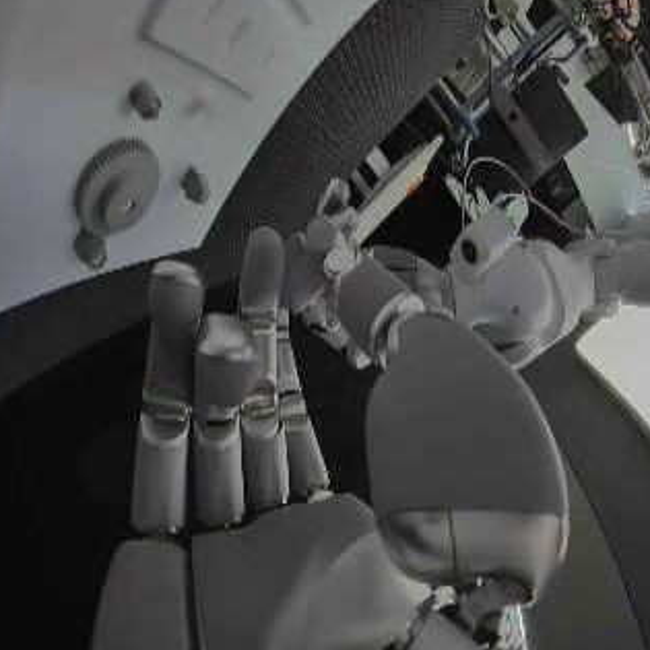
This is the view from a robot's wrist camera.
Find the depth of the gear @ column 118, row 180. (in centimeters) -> about 13.4cm
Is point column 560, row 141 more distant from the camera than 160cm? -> nope
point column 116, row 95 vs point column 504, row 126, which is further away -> point column 504, row 126
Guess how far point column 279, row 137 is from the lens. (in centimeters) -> about 28.5cm
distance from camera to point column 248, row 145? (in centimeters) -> about 25.1cm
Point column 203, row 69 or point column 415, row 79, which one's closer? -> point column 203, row 69
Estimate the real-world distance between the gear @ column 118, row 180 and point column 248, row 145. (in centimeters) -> about 14.6cm
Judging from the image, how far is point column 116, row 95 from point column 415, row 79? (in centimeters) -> about 48.7cm
